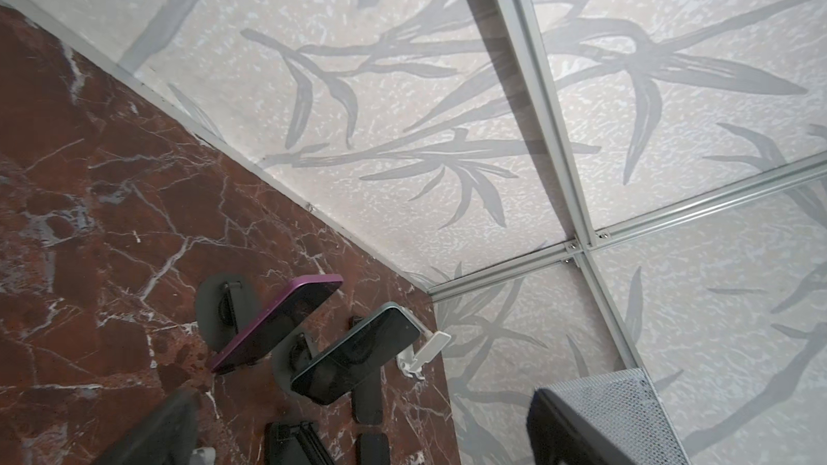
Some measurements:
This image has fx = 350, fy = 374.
What size is the dark phone at pixel (386, 332) along its longest edge?
=> Approximately 14.7 centimetres.
Depth to the dark phone at pixel (386, 332), please.
=> 38.2 centimetres.
Tell which is farther away: the round-based phone stand at pixel (293, 354) or the purple-edged phone at pixel (307, 292).
=> The round-based phone stand, it's more distant.
